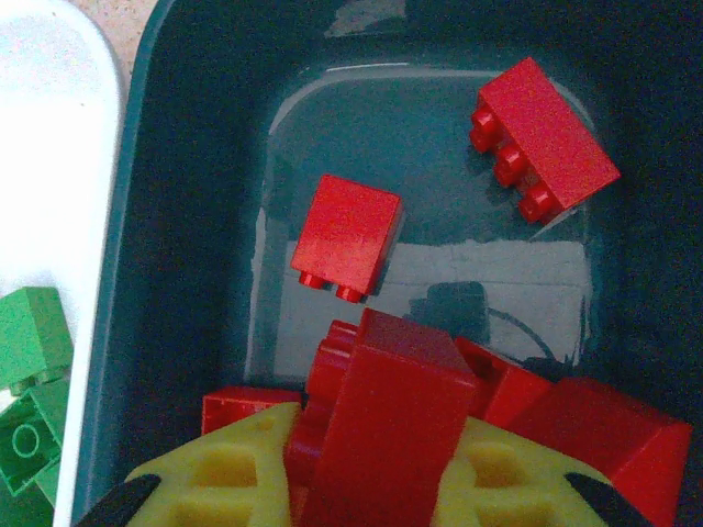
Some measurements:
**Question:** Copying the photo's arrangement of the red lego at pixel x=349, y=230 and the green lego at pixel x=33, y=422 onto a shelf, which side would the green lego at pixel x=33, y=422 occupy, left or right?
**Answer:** Left.

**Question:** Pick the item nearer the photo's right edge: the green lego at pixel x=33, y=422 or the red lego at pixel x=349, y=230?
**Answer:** The red lego.

